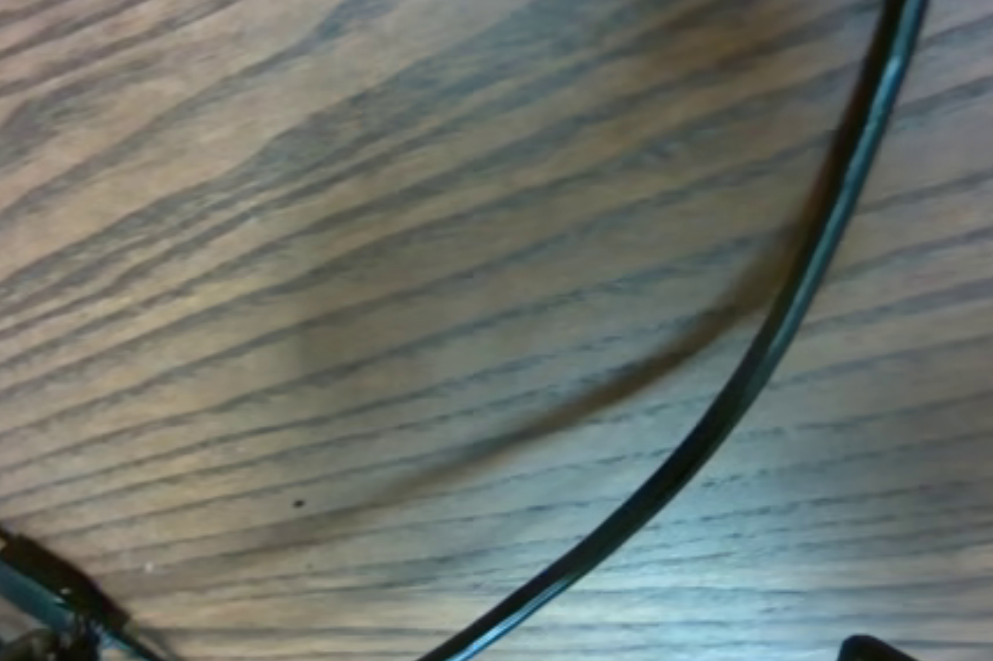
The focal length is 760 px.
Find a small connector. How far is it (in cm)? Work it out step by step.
Pixel: (33, 576)
Edge pixels: (22, 609), (57, 555)
Size in the image = √((57 - 22)² + (609 - 555)²) = 64 px
Real size ≈ 1.6 cm
Depth = focal length · real size / size in the image = 760 · 1.6 / 64 = 19.0 cm
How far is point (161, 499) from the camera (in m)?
0.18
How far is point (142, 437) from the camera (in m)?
0.17
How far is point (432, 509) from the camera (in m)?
0.16
